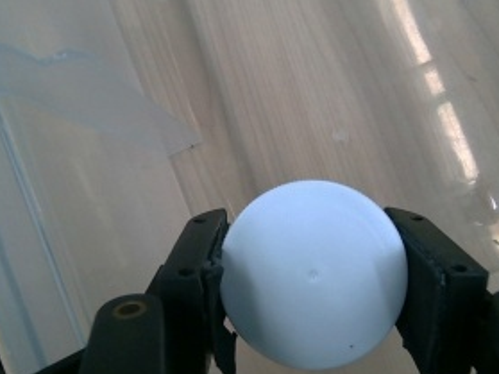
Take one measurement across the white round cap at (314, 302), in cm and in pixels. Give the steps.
Real span ~ 4.1 cm
Edge pixels: (314, 181), (314, 369)
Apparent span = 369 - 181 = 188 px
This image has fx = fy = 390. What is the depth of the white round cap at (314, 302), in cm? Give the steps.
Depth = focal length * real span / apparent span = 390 * 4.1 / 188 = 8.5 cm
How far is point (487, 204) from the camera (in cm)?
15.3
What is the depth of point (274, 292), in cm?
8.3
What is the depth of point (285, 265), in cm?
8.4
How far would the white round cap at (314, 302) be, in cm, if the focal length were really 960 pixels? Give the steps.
Depth = focal length * real span / apparent span = 960 * 4.1 / 188 = 20.9 cm
